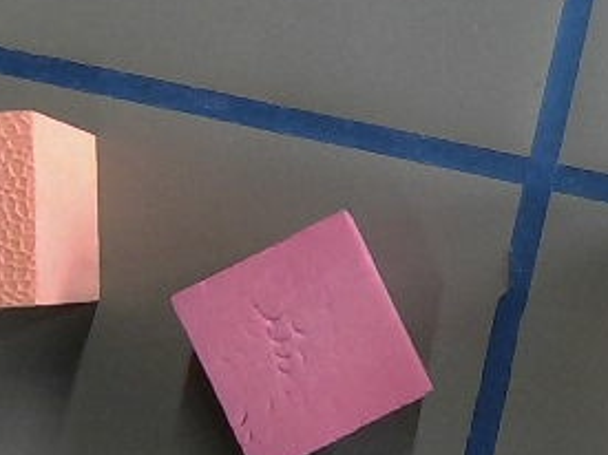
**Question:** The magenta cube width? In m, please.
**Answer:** To fit around the magenta cube, the fingers should spread 0.059m.

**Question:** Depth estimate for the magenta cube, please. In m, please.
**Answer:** The camera sees the magenta cube at a depth of 0.308m.

